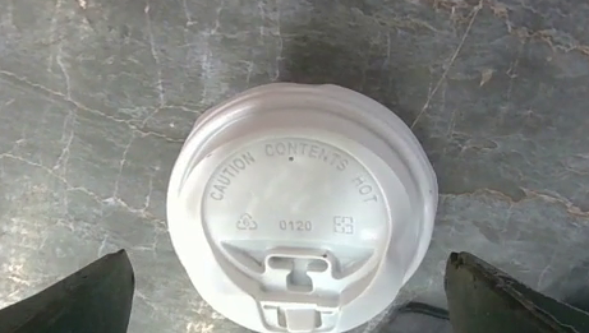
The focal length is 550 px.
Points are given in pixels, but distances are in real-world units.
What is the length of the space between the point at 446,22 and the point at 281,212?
7.4 cm

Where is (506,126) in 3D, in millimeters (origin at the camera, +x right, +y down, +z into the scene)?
(65, -12, 169)

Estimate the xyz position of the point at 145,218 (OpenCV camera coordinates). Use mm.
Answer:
(-53, 19, 197)

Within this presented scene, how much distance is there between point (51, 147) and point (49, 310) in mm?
100

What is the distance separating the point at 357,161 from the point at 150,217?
8.0 cm

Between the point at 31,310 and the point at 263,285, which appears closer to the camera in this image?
the point at 31,310

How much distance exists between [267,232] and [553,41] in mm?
101

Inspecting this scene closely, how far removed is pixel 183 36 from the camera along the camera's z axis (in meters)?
0.164

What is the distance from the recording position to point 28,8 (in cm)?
16.4

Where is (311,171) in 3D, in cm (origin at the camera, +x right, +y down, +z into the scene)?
(0.5, 0.2, 16.5)

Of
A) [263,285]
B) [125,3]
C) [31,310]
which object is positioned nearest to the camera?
[31,310]

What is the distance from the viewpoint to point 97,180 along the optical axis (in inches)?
7.50

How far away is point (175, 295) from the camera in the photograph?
0.213m

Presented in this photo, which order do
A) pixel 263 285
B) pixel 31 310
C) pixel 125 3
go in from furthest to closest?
pixel 263 285 → pixel 125 3 → pixel 31 310

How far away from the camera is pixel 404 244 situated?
17.5cm

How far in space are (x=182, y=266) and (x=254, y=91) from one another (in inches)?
3.05

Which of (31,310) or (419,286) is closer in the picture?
(31,310)

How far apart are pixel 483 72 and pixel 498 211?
0.049 m

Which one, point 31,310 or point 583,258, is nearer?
point 31,310

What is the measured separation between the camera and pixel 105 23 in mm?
165

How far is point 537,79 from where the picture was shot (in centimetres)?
16.1

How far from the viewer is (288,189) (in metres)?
0.169

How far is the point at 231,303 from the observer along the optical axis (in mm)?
193
